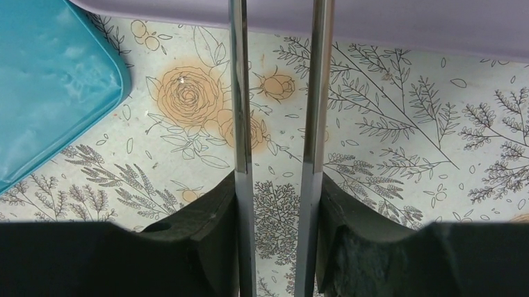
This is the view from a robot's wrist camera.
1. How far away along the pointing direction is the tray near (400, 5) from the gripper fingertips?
About 0.078 meters, forward only.
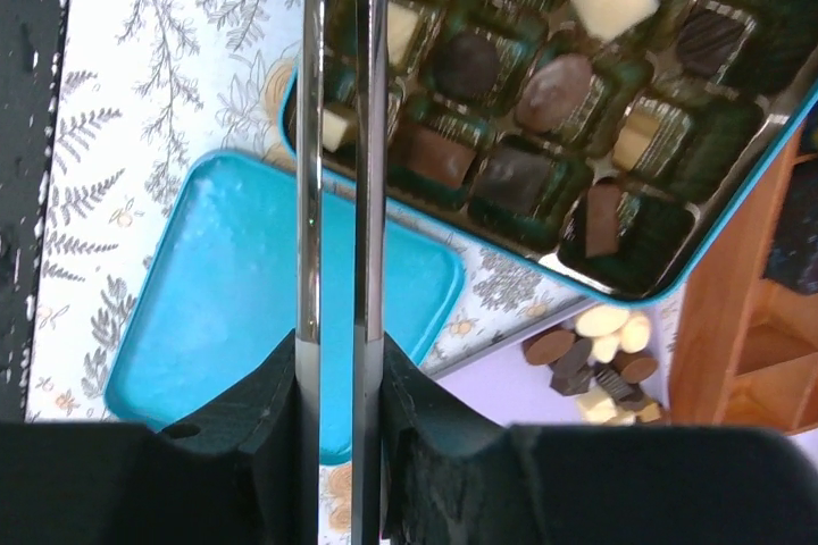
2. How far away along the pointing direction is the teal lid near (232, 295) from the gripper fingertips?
About 0.101 meters, forward only.
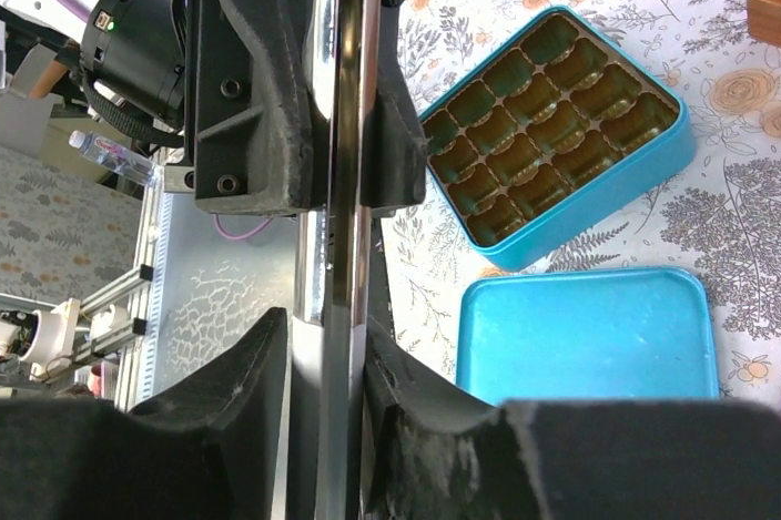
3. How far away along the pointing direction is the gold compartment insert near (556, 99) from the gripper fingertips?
About 0.298 meters, forward only.
